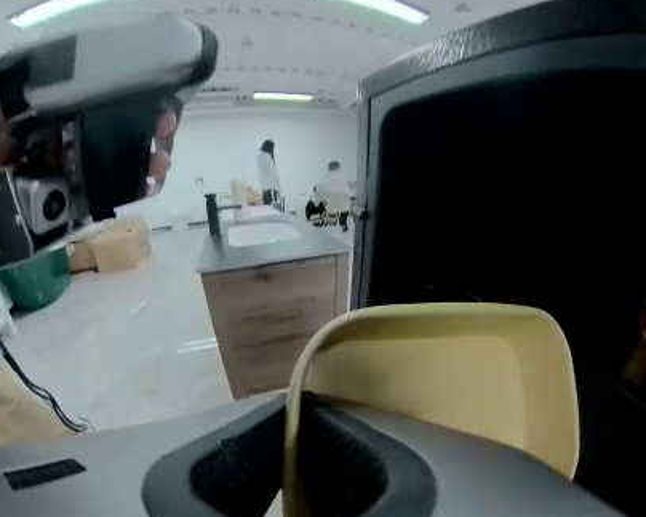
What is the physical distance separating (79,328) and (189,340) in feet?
3.759

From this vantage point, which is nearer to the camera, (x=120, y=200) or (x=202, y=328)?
(x=120, y=200)

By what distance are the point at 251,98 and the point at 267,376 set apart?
19.210 feet

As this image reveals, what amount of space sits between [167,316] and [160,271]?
1226 mm

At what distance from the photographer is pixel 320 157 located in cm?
562.7

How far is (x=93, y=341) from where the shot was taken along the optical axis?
1.296 meters

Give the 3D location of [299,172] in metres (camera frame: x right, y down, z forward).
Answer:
(-0.526, -2.049, 5.586)

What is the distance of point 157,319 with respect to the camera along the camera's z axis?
1.640m

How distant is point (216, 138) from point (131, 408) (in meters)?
5.455

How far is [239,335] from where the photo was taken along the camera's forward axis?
74.1 cm

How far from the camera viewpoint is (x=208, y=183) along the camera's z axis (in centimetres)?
509.0

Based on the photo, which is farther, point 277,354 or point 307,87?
point 307,87

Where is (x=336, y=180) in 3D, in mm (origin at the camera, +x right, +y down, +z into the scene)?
(232, -1279, 3899)

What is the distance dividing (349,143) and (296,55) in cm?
255.6

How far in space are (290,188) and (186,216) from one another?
2.501m

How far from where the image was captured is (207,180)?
5058mm

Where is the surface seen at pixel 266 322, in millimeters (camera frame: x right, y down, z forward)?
(-185, 211, 764)

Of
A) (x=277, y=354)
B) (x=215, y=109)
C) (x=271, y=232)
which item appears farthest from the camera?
(x=215, y=109)

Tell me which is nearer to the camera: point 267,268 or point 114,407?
point 267,268

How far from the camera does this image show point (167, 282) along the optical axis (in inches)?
90.56

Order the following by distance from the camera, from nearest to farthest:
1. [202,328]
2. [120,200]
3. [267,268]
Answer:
1. [120,200]
2. [267,268]
3. [202,328]

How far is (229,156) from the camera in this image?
5.041m

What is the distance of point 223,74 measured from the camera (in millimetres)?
3867
